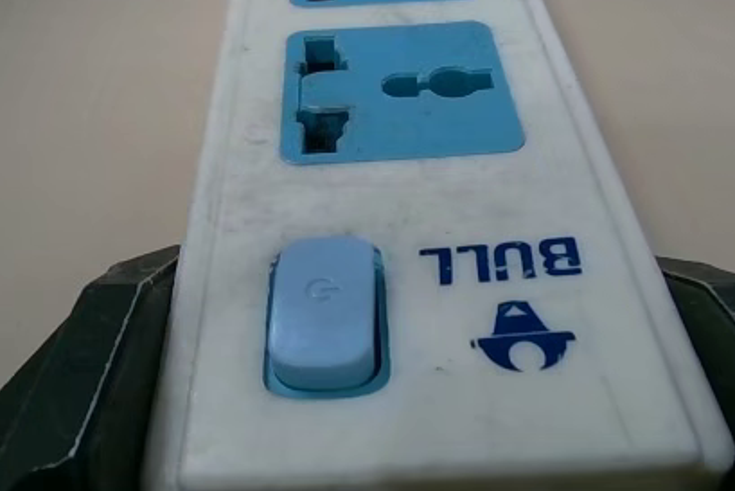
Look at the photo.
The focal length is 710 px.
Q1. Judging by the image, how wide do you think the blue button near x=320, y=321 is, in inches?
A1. approx. 0.4 inches

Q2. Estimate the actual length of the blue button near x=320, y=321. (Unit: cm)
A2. approx. 1.6 centimeters

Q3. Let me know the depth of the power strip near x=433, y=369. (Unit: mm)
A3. approx. 67 millimeters

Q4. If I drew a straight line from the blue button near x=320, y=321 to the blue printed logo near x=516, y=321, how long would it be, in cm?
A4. approx. 1.9 centimeters

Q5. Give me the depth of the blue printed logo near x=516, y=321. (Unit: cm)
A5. approx. 6.9 centimeters

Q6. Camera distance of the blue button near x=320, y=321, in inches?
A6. approx. 2.7 inches

